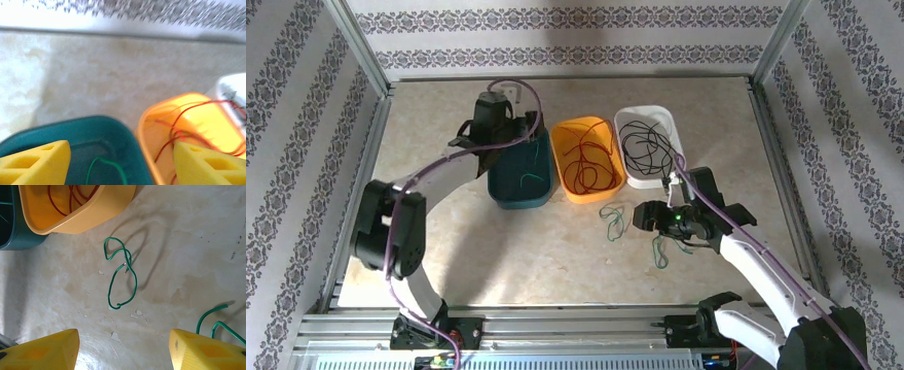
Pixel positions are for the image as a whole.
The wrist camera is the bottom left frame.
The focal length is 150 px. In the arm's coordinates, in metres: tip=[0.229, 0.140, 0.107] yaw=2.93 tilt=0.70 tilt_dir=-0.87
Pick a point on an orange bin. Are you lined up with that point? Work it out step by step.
Orange bin: at (82, 220)
Spot straight below the gripper: (170, 306)
Error right in the picture ≈ -0.090 m
Error up in the picture ≈ 0.100 m
Picture right, in the arm's axes = (cos(yaw), sin(yaw)) = (cos(2.93), sin(2.93)) = (-0.978, 0.210)
Picture up, in the arm's axes = (-sin(yaw), cos(yaw)) = (-0.210, -0.978)
Move = error right · picture right + error up · picture up = -0.090 · (-0.978, 0.210) + 0.100 · (-0.210, -0.978) = (0.067, -0.117) m
Target = tip + move = (0.229, 0.140) + (0.067, -0.117) = (0.296, 0.023) m
Length of the move = √(0.067² + (-0.117)²) = 0.135 m
Lined up (within 0.02 m)? 0.135 ≥ 0.02, so no
